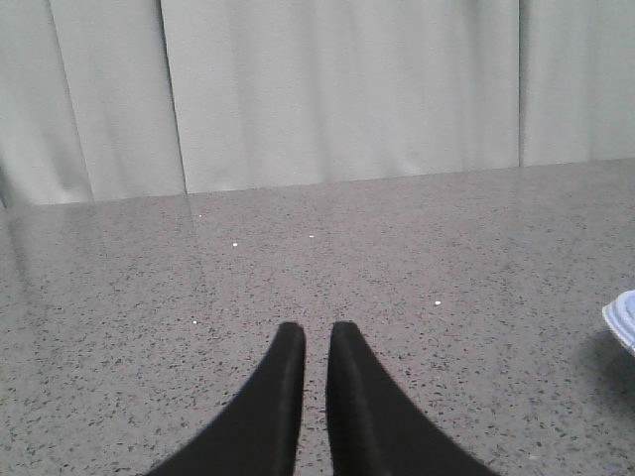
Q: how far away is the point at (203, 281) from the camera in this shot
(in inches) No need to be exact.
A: approx. 15 in
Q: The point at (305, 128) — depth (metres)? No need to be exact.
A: approx. 0.62 m
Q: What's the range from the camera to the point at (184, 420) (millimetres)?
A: approx. 245 mm
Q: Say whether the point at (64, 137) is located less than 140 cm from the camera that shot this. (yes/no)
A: yes
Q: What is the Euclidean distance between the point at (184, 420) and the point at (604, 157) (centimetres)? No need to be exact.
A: approx. 64 cm
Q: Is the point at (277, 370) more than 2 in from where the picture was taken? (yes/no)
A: yes
